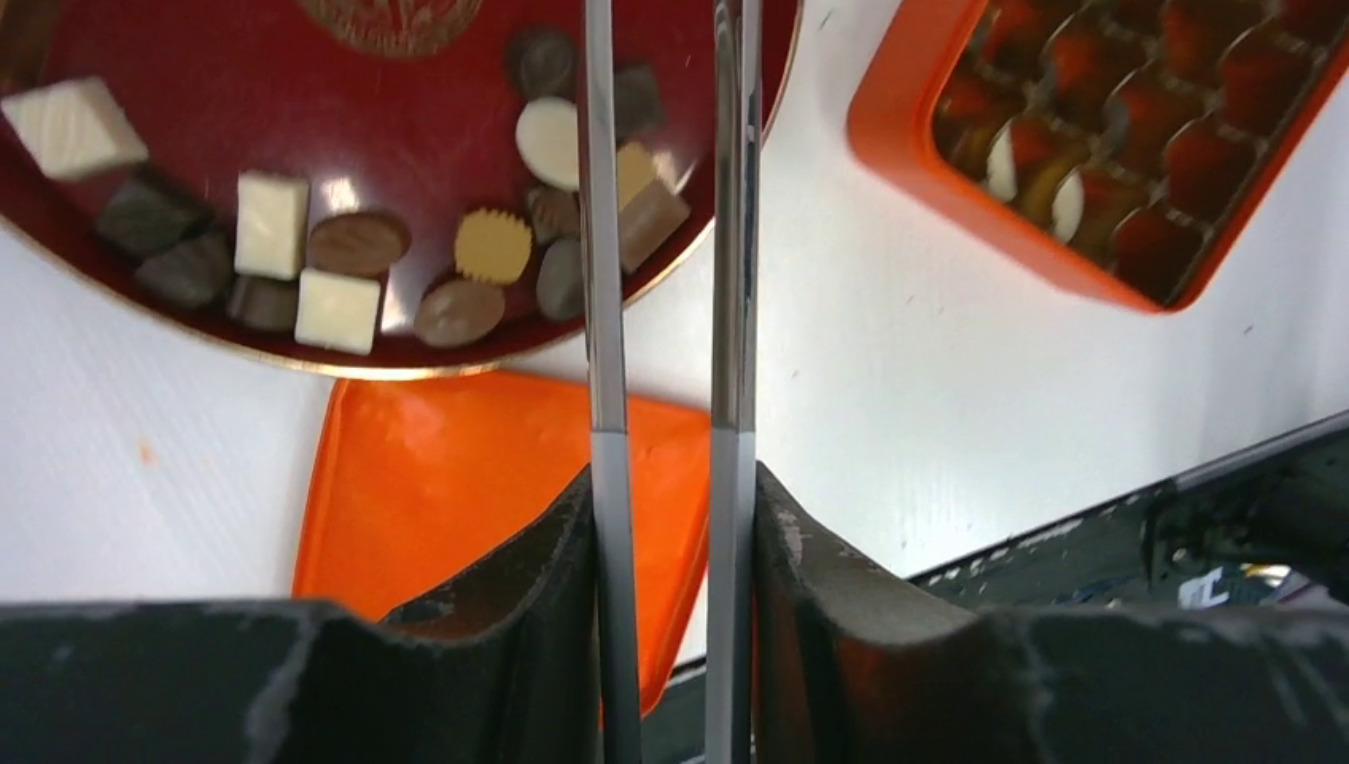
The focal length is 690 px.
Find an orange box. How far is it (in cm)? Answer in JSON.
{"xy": [939, 35], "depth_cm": 26.2}
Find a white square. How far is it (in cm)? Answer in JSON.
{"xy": [67, 120], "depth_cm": 21.8}
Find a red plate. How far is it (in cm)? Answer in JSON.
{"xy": [330, 91], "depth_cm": 24.8}
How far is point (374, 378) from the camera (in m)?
0.265
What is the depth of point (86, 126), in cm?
22.0
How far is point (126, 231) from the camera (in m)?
0.232
